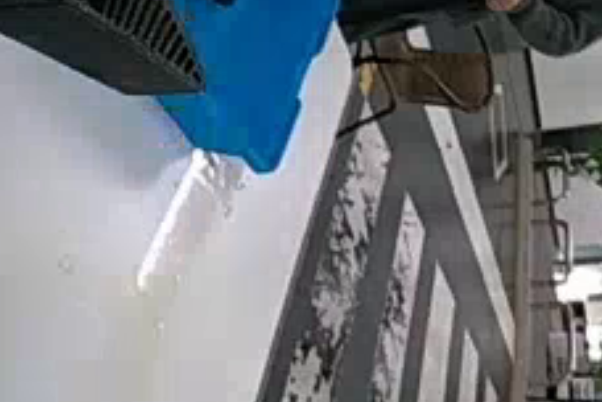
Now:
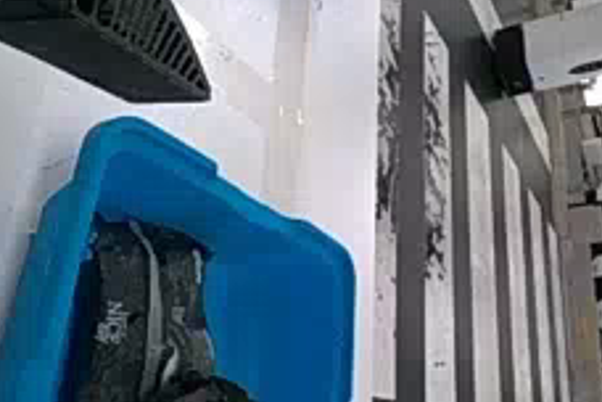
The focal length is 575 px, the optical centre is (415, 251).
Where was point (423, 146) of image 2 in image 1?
[380, 321]
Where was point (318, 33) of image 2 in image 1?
[217, 238]
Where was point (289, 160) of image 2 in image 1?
[127, 384]
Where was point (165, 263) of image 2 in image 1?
out of view
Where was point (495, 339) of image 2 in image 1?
out of view
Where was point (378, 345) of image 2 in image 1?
out of view
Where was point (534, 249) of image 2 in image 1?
out of view
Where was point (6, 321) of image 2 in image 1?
out of view
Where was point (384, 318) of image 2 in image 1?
out of view
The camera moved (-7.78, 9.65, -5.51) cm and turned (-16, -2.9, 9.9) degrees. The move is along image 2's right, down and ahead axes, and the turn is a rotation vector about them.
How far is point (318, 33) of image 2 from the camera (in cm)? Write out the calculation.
In image 1: (217, 238)
Lens distortion: small
Without the rotation = (217, 238) rotated by (16, 2.9, -9.9) degrees = (229, 108)
Disparity in x = 229 - 318 = -89 px
Pixels from centre = 229 - 415 = -186 px
Depth = (focal length * move right - pixels from centre * move ahead) / disparity = (575 * (-7.78) - (-186) * (-5.51)) / (-89) = (-4473.5 - 1024.86) / (-89) = -5498.36 / (-89) = 61.8 cm
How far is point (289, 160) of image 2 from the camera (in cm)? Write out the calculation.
In image 1: (127, 384)
Lens distortion: small
Without the rotation = (127, 384) rotated by (16, 2.9, -9.9) degrees = (184, 263)
Disparity in x = 184 - 289 = -105 px
Pixels from centre = 184 - 415 = -231 px
Depth = (focal length * move right - pixels from centre * move ahead) / disparity = (575 * (-7.78) - (-231) * (-5.51)) / (-105) = (-4473.5 - 1272.81) / (-105) = -5746.31 / (-105) = 54.7 cm
